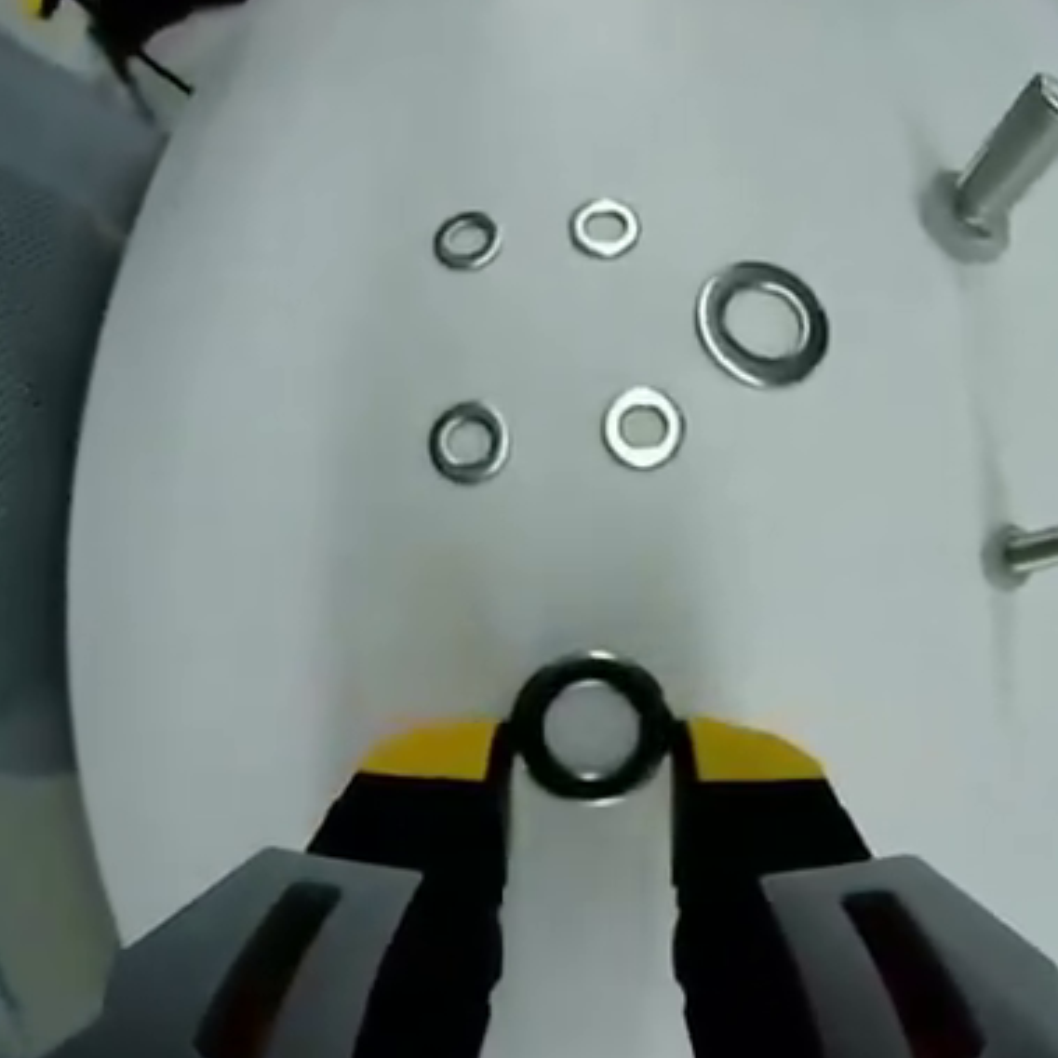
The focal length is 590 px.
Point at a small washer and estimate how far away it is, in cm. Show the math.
Pixel: (637, 400)
Edge pixels: (615, 400), (670, 455)
Apparent size = √((670 − 615)² + (455 − 400)²) = 78 px
Real size ≈ 1.8 cm
Depth = focal length × real size / apparent size = 590 × 1.8 / 78 = 13.6 cm
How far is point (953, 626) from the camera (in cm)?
12.2
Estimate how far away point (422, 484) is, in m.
0.14
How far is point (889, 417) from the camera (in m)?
0.14
